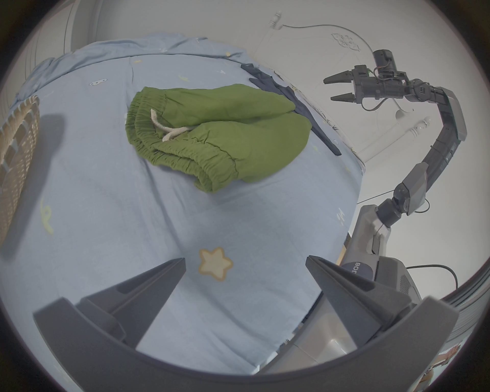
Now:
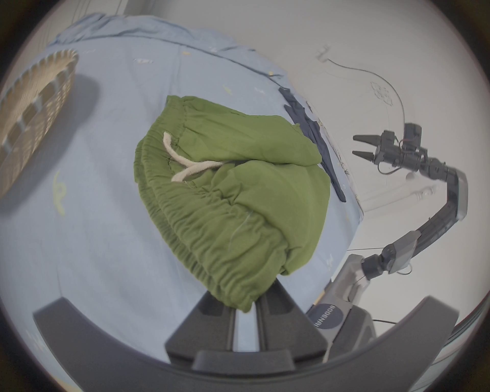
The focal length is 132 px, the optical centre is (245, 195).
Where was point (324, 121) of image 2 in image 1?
[297, 85]
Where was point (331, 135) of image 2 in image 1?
[308, 97]
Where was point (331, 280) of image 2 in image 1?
[350, 235]
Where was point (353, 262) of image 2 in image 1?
[367, 213]
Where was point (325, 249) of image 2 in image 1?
[332, 204]
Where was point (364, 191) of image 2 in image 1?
[358, 141]
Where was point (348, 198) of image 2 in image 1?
[343, 151]
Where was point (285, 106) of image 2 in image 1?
[250, 78]
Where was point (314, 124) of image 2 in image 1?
[286, 89]
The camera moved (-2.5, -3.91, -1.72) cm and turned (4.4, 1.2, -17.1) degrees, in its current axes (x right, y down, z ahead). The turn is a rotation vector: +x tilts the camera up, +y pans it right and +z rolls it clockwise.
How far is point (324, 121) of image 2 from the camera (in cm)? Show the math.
Match in image 1: (297, 85)
Lens distortion: too large to triangulate
Depth ≈ 87.0 cm
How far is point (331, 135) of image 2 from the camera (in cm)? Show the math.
Match in image 1: (308, 97)
Lens distortion: too large to triangulate
Depth ≈ 84.1 cm
